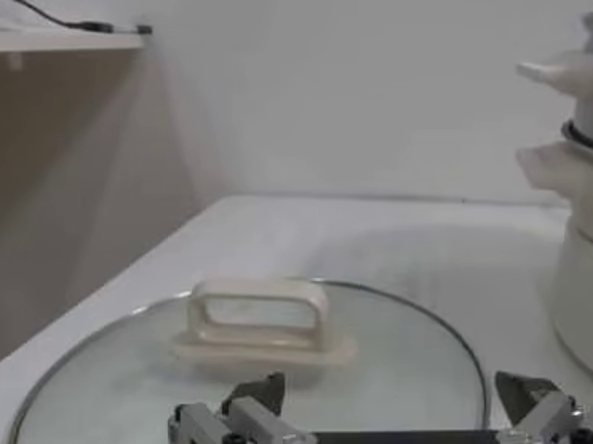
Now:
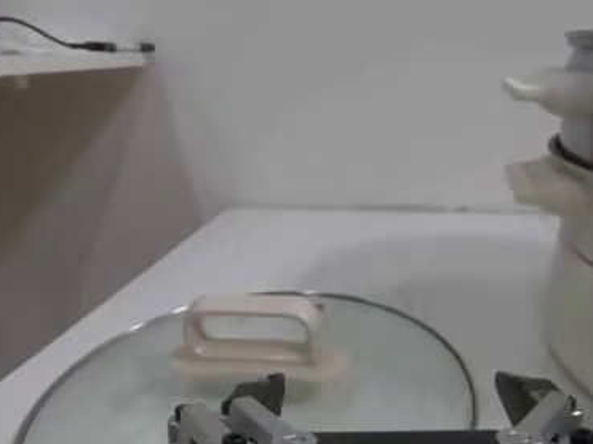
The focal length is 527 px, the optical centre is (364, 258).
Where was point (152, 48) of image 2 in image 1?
[150, 31]
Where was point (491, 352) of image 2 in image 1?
[501, 342]
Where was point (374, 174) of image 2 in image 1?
[376, 162]
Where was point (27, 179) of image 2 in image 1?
[21, 163]
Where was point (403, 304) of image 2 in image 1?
[408, 292]
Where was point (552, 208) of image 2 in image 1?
[567, 193]
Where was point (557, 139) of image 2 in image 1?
[570, 124]
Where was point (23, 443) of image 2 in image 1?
[20, 428]
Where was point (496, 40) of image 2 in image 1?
[501, 27]
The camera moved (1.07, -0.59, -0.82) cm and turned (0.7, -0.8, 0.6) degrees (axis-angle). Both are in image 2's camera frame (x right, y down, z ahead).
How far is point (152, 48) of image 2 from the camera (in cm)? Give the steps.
Same point in image 1: (150, 31)
Lens distortion: small
With the camera's turn undone = (150, 31) rotated by (-0.7, 0.8, -0.6) degrees = (157, 42)
Parallax in y = 42 − 48 = -6 px, too small to triangulate
Estimated depth ≈ 68.9 cm
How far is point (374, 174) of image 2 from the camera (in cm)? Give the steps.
Same point in image 1: (376, 162)
Lens distortion: small
With the camera's turn undone = (376, 162) rotated by (-0.7, 0.8, -0.6) degrees = (382, 168)
Parallax in x = 382 − 374 = 8 px, too small to triangulate
Estimated depth ≈ 71.7 cm
